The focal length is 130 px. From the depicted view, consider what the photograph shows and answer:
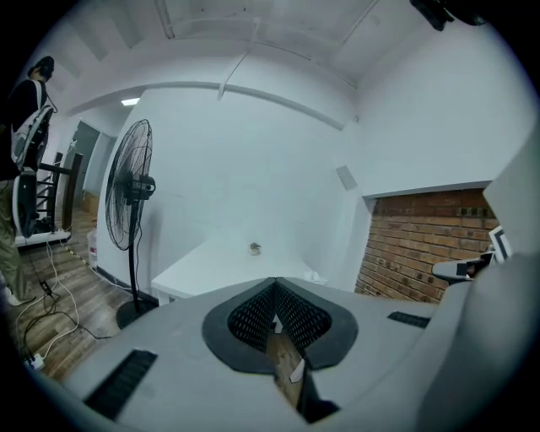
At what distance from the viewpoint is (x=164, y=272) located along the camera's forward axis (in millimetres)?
353

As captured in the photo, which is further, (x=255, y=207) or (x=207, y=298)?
(x=255, y=207)

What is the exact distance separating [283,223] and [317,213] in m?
0.31

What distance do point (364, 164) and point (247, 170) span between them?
102.2 centimetres

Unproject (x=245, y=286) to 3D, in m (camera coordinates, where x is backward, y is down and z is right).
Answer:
(-0.092, 0.056, -0.021)

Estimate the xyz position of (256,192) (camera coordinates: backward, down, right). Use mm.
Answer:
(-928, -174, -117)

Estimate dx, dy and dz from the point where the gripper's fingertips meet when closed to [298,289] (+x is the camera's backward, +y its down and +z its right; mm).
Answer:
(25, 1, 11)

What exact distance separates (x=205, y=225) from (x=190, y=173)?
1.339 feet

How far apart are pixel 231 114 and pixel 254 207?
82.0cm

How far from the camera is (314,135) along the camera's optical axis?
3.372 feet

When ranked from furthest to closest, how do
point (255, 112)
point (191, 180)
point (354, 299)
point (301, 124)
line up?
point (301, 124), point (255, 112), point (191, 180), point (354, 299)

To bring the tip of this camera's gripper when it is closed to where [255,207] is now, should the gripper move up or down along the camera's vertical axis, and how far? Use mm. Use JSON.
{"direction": "up", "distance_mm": 120}

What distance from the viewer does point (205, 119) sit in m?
0.83

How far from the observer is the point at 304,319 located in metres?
0.07

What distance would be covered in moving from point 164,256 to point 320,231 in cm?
127.2

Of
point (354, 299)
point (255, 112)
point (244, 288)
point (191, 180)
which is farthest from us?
point (255, 112)

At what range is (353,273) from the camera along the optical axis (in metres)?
0.92

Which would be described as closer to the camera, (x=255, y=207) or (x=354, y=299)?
(x=354, y=299)

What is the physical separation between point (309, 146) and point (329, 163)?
0.24 metres

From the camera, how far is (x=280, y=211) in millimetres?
966

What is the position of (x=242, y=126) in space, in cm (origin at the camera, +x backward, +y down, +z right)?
(-89.9, -73.5, -23.9)

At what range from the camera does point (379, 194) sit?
2.616 feet

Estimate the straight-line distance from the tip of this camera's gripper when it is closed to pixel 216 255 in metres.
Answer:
0.68

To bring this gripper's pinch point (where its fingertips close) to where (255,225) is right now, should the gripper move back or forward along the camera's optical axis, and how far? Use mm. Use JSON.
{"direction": "forward", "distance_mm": 818}

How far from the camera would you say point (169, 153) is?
2.570ft

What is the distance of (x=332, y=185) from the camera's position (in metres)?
1.06

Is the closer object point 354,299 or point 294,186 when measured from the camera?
point 354,299
